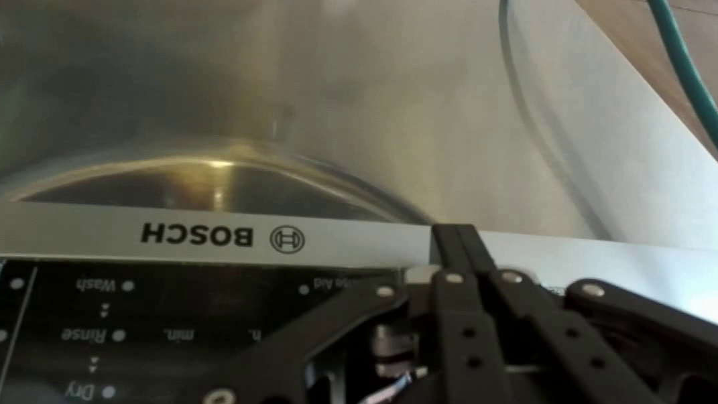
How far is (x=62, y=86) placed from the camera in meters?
0.224

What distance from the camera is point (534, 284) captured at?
0.126 meters

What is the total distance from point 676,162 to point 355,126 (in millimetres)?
197

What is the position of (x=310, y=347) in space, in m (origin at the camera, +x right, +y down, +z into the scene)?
(-0.010, 0.029, 0.099)

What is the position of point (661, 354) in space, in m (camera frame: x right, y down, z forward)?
(0.065, 0.033, 0.105)

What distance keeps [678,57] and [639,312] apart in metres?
0.201

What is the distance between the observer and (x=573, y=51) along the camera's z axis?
1.226 ft

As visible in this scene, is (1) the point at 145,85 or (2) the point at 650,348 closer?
(2) the point at 650,348

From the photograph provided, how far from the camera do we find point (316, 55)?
29.6 cm

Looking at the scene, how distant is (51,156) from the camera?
19.2 centimetres

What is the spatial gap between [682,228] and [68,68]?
0.315 metres

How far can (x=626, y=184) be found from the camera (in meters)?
0.270

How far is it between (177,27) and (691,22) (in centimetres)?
50.2

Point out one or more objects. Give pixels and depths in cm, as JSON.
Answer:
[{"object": "dark display", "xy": [197, 342], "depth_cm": 14.1}]

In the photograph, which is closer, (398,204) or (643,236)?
(398,204)

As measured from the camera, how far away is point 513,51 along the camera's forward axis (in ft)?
1.157

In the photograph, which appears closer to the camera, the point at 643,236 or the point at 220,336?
the point at 220,336

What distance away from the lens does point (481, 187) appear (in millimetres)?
243
